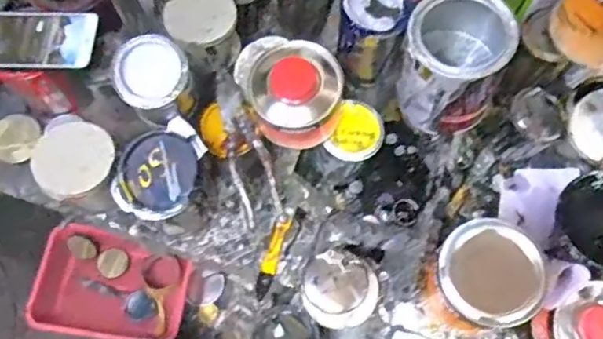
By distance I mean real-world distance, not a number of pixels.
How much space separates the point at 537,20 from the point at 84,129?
56.3 centimetres

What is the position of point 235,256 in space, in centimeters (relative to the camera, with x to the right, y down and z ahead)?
(-8.2, 10.7, 70.6)

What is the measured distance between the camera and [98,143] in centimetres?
67.1

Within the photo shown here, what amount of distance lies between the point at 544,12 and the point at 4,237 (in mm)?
1497

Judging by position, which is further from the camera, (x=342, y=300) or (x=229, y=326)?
(x=229, y=326)

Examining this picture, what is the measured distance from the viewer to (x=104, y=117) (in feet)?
2.530

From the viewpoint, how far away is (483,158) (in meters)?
0.746

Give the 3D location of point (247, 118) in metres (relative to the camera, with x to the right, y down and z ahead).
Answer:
(-0.061, -0.059, 0.649)

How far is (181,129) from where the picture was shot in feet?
2.055

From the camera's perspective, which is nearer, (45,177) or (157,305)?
(45,177)

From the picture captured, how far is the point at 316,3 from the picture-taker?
756mm

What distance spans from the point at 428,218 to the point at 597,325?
0.688 feet

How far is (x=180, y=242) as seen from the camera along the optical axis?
722mm

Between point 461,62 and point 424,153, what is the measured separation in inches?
6.23

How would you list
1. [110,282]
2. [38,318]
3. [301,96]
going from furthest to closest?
1. [110,282]
2. [38,318]
3. [301,96]

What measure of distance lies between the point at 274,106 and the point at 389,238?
21.2 cm

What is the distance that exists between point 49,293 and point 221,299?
35.7cm

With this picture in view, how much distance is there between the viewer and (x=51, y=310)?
3.881ft

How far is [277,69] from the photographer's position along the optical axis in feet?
1.956

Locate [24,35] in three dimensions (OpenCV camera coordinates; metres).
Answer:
(-0.334, -0.161, 0.687)

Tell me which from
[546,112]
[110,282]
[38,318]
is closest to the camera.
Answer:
[546,112]

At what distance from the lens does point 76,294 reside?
1.250 metres

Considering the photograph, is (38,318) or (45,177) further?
(38,318)
